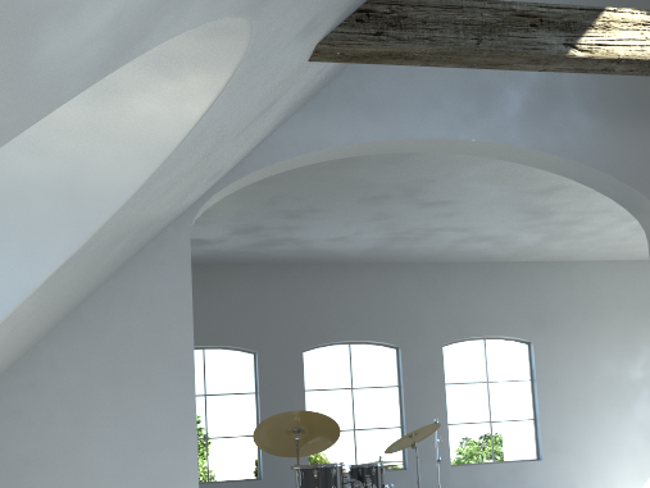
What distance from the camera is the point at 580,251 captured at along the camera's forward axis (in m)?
11.1

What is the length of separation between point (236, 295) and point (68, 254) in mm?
6660

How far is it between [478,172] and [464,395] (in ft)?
12.5

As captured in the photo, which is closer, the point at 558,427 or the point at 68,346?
the point at 68,346

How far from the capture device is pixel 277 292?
10856 millimetres

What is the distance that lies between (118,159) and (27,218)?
0.38 m

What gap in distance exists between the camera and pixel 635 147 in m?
6.13

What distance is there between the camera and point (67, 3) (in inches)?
80.6

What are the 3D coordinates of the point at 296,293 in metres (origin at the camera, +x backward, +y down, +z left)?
(-10.89, 0.48, 0.26)

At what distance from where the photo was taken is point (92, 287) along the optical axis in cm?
521

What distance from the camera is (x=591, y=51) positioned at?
188 inches

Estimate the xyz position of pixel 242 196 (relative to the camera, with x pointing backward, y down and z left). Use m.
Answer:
(-8.28, -0.34, 0.58)

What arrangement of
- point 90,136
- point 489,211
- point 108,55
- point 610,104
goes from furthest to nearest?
point 489,211 > point 610,104 > point 90,136 > point 108,55

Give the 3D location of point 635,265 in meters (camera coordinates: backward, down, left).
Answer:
(-11.68, 0.22, -3.25)

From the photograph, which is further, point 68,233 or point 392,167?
point 392,167

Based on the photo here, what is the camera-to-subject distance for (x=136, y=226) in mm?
4732

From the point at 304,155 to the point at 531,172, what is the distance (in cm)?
269

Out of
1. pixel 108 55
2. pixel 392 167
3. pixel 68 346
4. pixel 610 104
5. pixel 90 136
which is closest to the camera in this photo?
pixel 108 55

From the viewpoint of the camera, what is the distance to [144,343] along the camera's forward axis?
5.39 meters

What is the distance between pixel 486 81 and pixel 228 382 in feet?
17.8

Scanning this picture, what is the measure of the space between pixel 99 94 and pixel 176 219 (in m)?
1.80

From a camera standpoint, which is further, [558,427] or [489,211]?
[558,427]

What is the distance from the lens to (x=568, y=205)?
905 centimetres
